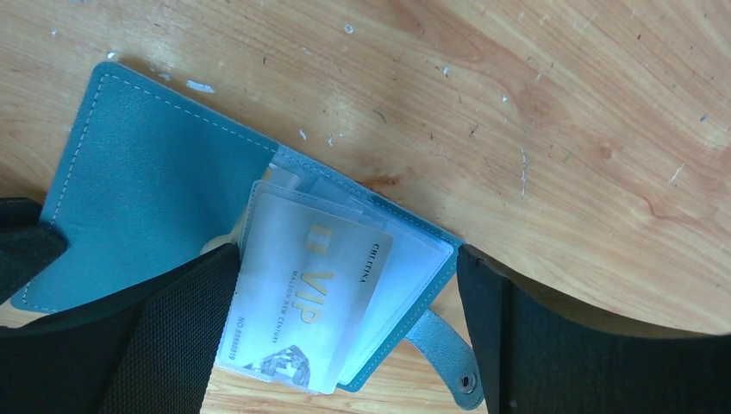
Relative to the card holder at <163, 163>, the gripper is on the right.
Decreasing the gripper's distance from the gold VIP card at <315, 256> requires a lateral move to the left.
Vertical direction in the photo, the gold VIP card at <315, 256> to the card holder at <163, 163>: up.
